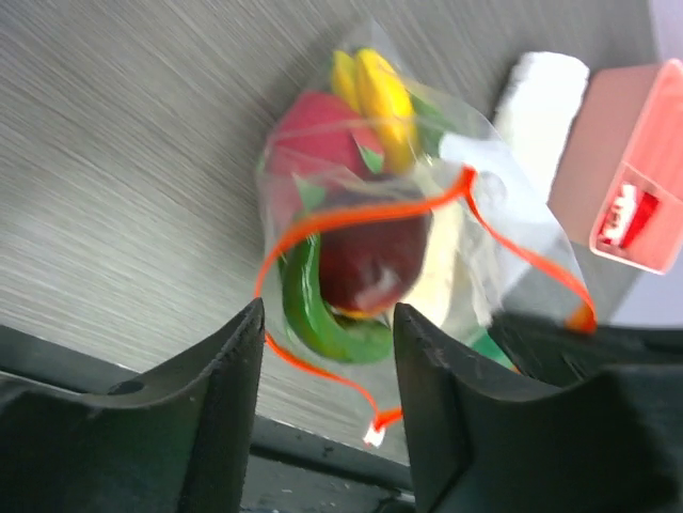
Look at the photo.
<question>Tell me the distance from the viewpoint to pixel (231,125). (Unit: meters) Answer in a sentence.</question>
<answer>From the lens, pixel (231,125) is about 0.31 metres away.</answer>
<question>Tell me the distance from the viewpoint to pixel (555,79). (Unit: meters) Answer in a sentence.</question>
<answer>From the lens, pixel (555,79) is about 0.42 metres away.</answer>
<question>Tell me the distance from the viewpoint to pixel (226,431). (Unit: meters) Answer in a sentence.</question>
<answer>From the lens, pixel (226,431) is about 0.09 metres away.</answer>
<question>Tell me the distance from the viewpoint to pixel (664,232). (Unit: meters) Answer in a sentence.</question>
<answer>From the lens, pixel (664,232) is about 0.67 metres away.</answer>
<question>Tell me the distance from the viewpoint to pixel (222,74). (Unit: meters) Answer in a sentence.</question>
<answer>From the lens, pixel (222,74) is about 0.29 metres away.</answer>
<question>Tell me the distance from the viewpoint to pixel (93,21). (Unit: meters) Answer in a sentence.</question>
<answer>From the lens, pixel (93,21) is about 0.25 metres away.</answer>
